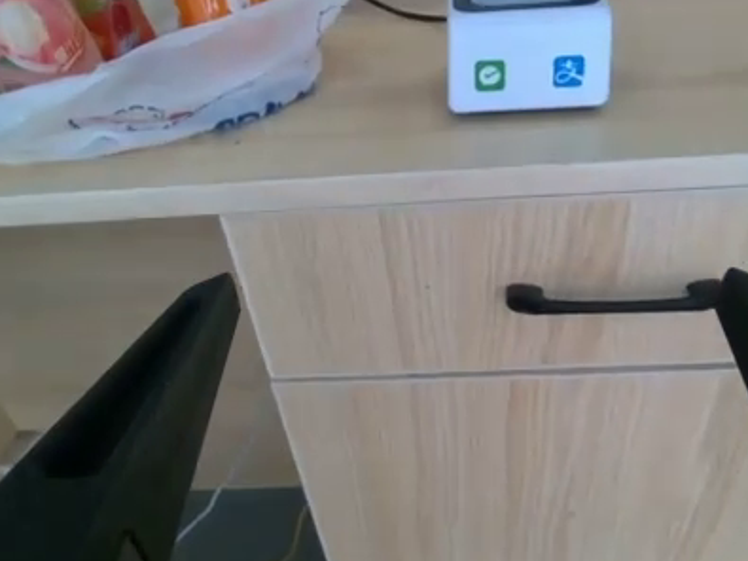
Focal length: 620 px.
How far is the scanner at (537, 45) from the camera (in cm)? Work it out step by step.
Physical size: about 9.5 cm
Endpoints: (447, 45), (612, 45)
Size in pixels = 612 - 447 = 165 px
Depth = focal length * physical size / size in pixels = 620 * 9.5 / 165 = 35.7 cm
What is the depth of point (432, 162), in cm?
34.5
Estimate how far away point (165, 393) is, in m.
0.088
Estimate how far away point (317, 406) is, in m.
0.460
